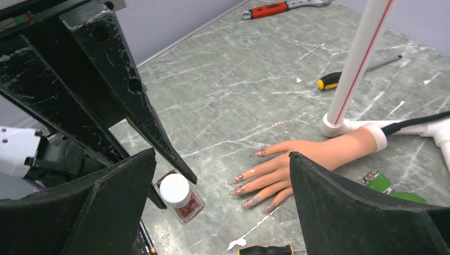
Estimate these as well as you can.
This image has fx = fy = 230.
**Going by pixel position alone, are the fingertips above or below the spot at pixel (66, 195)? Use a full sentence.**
In the photo, the fingertips are above the spot at pixel (66, 195).

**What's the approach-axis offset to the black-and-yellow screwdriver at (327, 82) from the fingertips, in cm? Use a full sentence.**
The along-axis distance from the fingertips to the black-and-yellow screwdriver at (327, 82) works out to 29.6 cm.

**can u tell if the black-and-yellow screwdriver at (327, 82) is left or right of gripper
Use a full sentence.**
In the photo, the black-and-yellow screwdriver at (327, 82) is found to the right of the gripper.

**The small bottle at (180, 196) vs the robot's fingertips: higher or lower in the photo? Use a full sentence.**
The small bottle at (180, 196) is lower in the photo.

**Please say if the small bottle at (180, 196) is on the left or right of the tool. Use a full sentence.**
Relative to the end effector, the small bottle at (180, 196) falls on the left.

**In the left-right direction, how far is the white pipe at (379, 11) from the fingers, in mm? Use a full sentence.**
The lateral offset of the white pipe at (379, 11) from the gripper fingertips is 147 mm right.

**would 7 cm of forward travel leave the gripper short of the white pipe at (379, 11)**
yes

